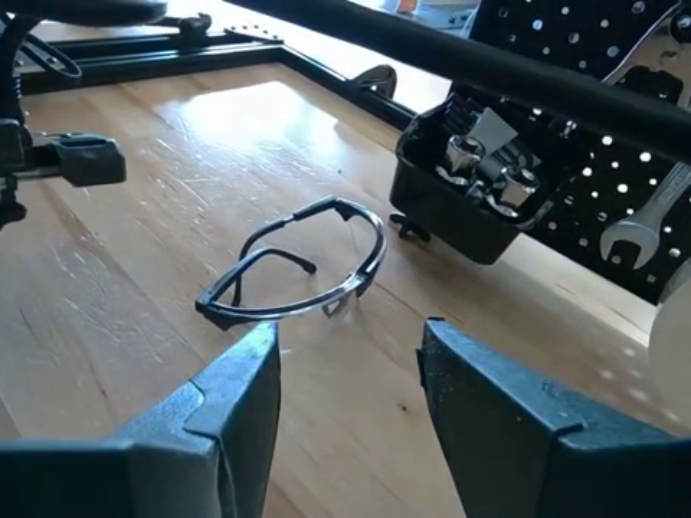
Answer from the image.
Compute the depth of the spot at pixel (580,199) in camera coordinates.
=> approximately 358 mm
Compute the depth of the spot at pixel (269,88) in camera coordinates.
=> approximately 551 mm
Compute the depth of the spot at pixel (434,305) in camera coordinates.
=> approximately 329 mm
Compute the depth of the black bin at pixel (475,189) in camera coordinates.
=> approximately 285 mm
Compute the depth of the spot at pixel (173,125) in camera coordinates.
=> approximately 433 mm
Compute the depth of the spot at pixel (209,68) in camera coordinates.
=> approximately 551 mm
